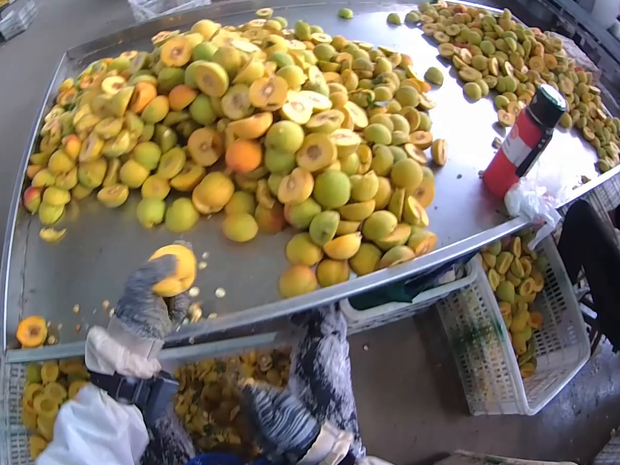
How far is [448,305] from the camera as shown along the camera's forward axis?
90.1 centimetres

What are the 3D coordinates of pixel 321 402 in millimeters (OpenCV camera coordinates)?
(28, 253, 431)

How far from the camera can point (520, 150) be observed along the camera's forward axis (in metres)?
0.534

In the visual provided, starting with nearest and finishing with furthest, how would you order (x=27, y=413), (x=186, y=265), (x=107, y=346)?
(x=107, y=346) → (x=186, y=265) → (x=27, y=413)

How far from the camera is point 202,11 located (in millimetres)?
927

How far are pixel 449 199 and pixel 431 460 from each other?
2.390ft

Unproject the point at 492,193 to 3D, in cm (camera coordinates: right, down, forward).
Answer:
(42.7, -8.6, 64.8)

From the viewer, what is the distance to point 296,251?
1.684 feet

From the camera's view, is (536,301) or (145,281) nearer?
(145,281)

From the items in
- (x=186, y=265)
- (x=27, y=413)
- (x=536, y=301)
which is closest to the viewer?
(x=186, y=265)

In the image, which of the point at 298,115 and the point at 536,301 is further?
the point at 536,301

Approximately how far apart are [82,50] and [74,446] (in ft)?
4.240

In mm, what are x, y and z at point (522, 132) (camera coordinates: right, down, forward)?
(440, -190, 517)

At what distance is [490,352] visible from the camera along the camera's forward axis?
0.725m

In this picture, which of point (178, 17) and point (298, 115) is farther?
point (178, 17)

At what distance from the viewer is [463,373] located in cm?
82.0

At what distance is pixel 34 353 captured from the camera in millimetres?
362

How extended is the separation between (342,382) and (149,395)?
0.930 ft

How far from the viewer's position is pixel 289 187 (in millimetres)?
495

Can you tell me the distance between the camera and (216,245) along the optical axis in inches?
20.83

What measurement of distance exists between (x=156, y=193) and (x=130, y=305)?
0.310 metres

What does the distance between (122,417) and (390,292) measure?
0.544 meters

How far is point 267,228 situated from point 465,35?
107.0cm
